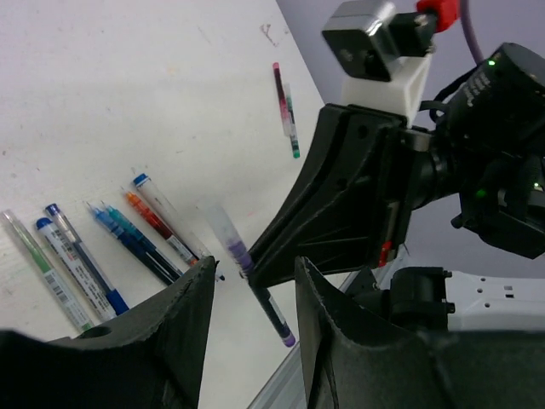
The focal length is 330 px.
gripper to the short blue cap at <52, 209>: go left or go right?
=> Left, no doubt.
Can you confirm the dark blue pen at <125, 239> lies to the right of the end effector? True or false?
=> false
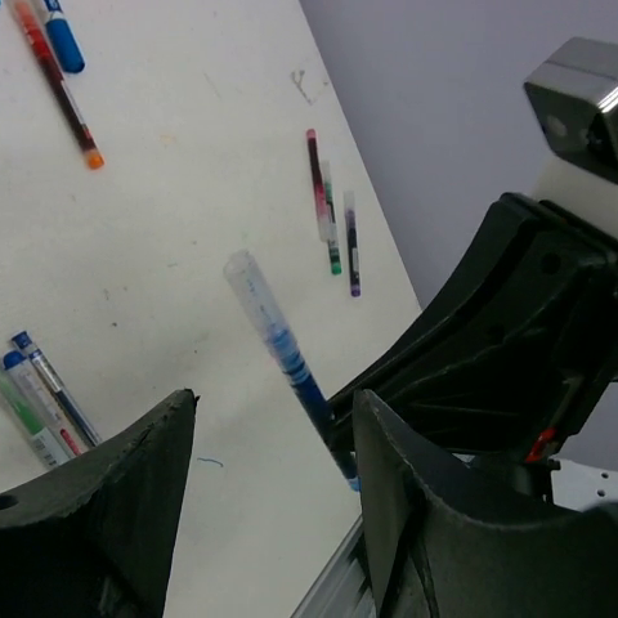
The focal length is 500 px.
gripper to the blue grip at <58, 31>: go left or go right?
=> Left, no doubt.
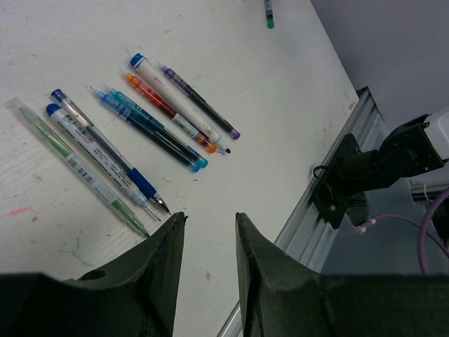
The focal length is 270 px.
gripper to the white pen at <141, 64>: go left or go right?
=> Left, no doubt.
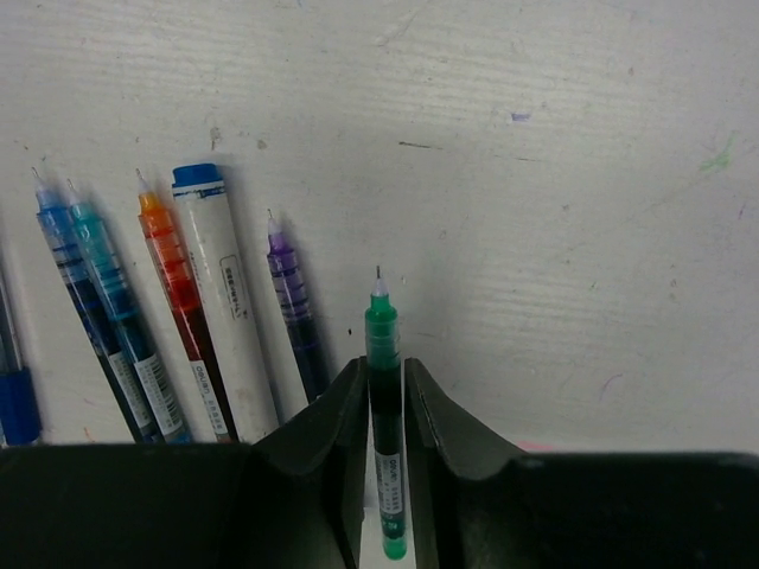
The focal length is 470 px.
gripper to the blue cap at <196, 174>: go left or go right?
=> Left, no doubt.
